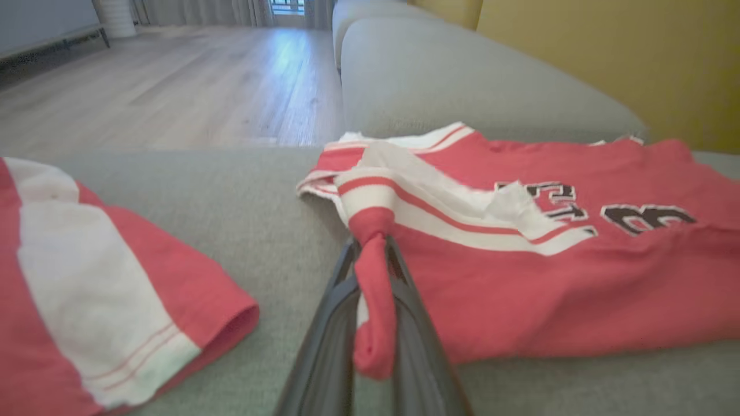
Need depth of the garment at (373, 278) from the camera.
7.4 cm
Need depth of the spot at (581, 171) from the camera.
25.4 cm
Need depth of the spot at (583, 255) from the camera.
14.6 cm
